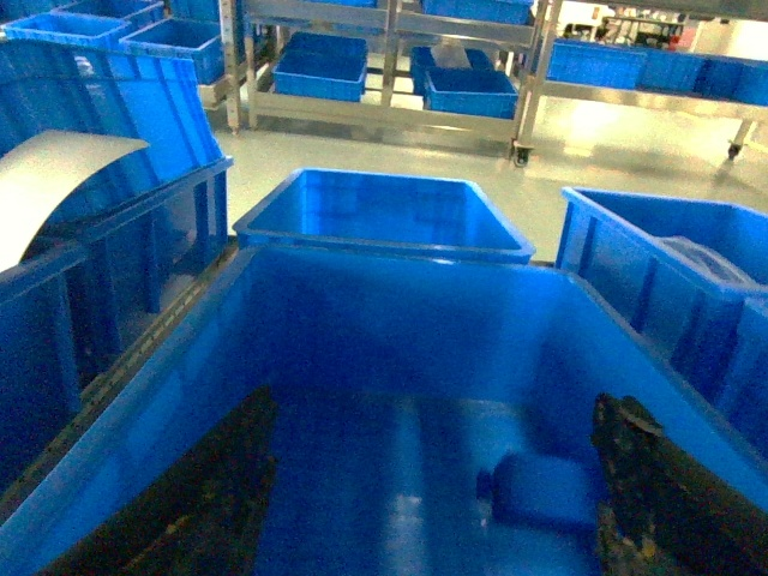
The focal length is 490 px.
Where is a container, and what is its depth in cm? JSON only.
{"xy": [329, 209], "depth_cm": 89.3}
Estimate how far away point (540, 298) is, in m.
0.48
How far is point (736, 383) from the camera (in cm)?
45.5
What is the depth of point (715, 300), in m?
0.48
